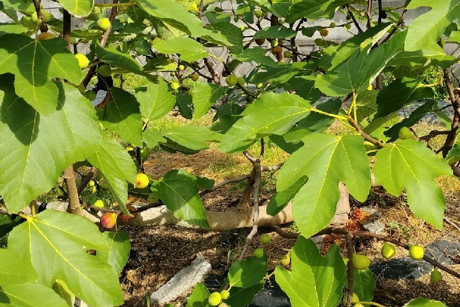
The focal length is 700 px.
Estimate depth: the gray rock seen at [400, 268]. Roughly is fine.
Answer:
61 in
